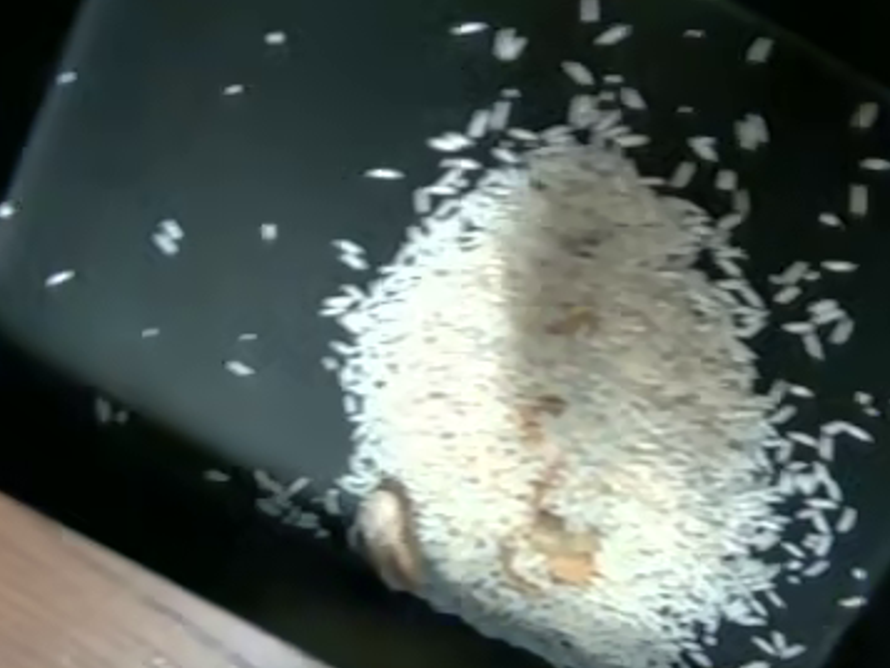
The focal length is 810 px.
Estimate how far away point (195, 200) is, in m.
0.21
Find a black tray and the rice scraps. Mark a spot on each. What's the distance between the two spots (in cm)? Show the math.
Black tray: at (163, 138), depth: about 20.4 cm
Rice scraps: at (577, 412), depth: about 20.4 cm
Difference across the image: about 12.5 cm
Depth difference = 20.4 - 20.4 = 0.0 cm
Straight-line distance = sqrt(difference across the image^2 + depth difference^2) = sqrt(12.5^2 + 0.0^2) = 12.5 cm
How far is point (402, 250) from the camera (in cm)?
20.4
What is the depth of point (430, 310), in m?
0.20
